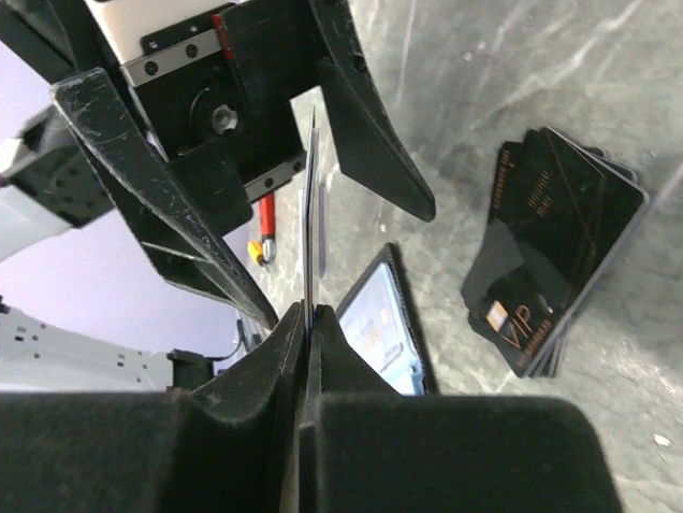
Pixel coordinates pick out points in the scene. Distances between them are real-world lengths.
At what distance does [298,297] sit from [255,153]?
0.28 metres

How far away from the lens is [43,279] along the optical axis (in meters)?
0.75

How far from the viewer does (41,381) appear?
1.492 feet

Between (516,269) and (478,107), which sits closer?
(516,269)

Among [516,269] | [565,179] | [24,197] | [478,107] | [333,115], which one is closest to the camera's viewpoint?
[565,179]

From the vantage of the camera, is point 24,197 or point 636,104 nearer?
point 636,104

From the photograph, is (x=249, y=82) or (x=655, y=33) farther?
(x=249, y=82)

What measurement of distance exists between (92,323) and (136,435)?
0.90 m

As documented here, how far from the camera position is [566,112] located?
0.566 ft

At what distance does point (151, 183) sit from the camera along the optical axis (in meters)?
0.19

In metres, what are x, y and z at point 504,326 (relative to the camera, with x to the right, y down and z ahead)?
(0.068, 0.029, 0.197)

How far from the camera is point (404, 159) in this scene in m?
0.22

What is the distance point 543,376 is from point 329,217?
0.27 metres

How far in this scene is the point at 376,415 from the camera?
0.106 ft

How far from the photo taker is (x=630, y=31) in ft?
0.49

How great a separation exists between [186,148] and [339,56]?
0.09m

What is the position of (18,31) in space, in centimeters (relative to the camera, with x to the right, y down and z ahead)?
(-16.8, -11.7, 23.5)

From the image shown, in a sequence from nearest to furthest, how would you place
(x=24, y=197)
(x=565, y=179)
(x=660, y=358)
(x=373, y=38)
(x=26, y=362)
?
1. (x=660, y=358)
2. (x=565, y=179)
3. (x=24, y=197)
4. (x=373, y=38)
5. (x=26, y=362)

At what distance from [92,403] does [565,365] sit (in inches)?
6.82

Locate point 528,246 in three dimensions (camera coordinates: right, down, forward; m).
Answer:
(0.074, -0.004, 0.184)

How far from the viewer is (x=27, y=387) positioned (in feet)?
1.48

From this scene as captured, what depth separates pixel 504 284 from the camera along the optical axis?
0.646ft

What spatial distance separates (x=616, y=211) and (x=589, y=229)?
11 millimetres
